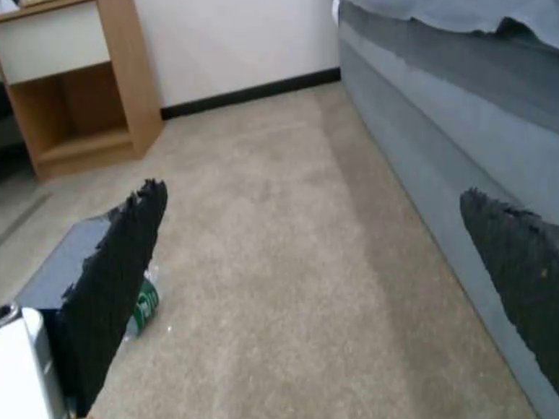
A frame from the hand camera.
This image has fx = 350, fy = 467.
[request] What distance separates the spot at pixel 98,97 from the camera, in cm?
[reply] 147.6cm
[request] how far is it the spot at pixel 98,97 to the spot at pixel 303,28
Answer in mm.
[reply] 909mm
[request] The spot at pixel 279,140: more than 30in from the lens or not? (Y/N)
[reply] Y
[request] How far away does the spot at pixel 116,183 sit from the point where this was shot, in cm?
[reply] 115.2cm
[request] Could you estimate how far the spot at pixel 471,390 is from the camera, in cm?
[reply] 42.5cm
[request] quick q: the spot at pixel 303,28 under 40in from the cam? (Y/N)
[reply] N
